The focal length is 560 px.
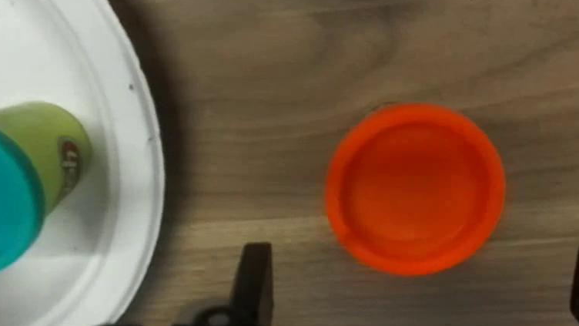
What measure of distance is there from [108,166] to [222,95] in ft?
0.165

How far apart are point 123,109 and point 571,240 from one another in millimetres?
175

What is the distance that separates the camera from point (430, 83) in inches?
8.03

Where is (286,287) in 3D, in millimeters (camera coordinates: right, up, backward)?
(-1, -52, -233)

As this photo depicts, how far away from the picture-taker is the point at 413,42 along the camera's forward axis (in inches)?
7.89

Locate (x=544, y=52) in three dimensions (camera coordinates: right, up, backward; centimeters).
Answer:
(9.0, 3.9, -19.7)

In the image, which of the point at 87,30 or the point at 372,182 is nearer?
the point at 372,182

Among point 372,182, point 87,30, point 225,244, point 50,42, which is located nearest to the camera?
point 372,182

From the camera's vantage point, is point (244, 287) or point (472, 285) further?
point (472, 285)

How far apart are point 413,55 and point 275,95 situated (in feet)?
0.171

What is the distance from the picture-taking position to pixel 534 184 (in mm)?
211

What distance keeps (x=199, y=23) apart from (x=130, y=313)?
126 millimetres

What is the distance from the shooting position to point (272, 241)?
22.8cm

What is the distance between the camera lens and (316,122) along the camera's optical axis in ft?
0.696

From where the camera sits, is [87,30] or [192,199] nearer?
[87,30]

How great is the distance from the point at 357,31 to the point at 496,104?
57mm

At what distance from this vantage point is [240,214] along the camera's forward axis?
0.226m

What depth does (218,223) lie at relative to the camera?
22.8cm

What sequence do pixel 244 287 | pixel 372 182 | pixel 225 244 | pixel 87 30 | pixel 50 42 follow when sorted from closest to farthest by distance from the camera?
pixel 244 287
pixel 372 182
pixel 87 30
pixel 50 42
pixel 225 244

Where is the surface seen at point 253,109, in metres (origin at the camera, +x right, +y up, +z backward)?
(-0.013, 0.020, -0.213)

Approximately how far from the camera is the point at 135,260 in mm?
214

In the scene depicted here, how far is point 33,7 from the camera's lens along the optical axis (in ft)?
0.668
